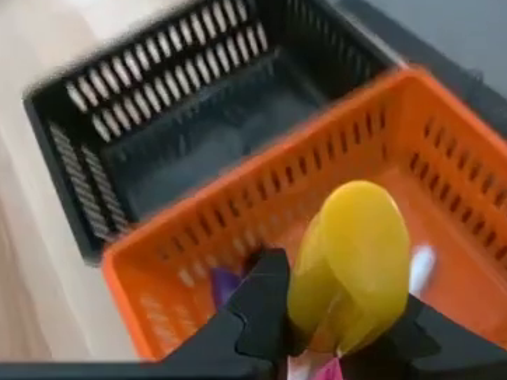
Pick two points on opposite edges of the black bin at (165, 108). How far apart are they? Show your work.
Actual size ≈ 15.4 cm
Opposite edges: (54, 181), (326, 2)
Size in the image = √((326 − 54)² + (181 − 2)²) = 326 px
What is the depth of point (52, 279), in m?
0.24
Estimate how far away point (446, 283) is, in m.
0.20
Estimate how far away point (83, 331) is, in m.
0.22
